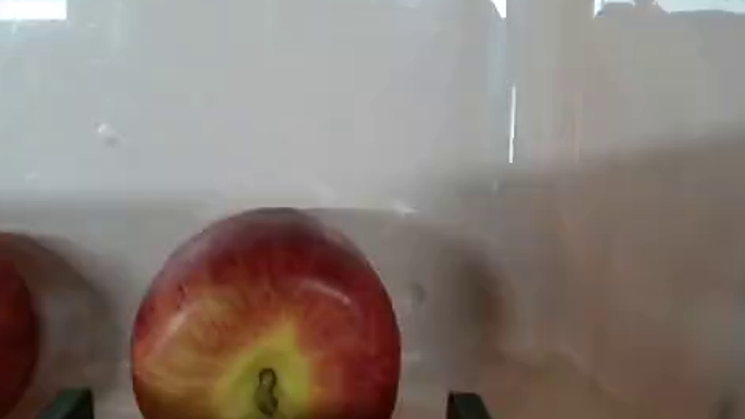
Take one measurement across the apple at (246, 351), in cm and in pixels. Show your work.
Real size ~ 6.8 cm
Endpoints: (132, 351), (399, 351)
Size in pixels = 399 - 132 = 267 px
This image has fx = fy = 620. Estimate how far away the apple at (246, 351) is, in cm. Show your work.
Distance from the camera = focal length * real size / size in pixels = 620 * 6.8 / 267 = 15.8 cm
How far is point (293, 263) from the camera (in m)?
0.15
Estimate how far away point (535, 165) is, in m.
0.21
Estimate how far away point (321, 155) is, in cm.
20.6
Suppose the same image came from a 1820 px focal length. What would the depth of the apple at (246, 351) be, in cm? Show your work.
Distance from the camera = focal length * real size / size in pixels = 1820 * 6.8 / 267 = 46.4 cm
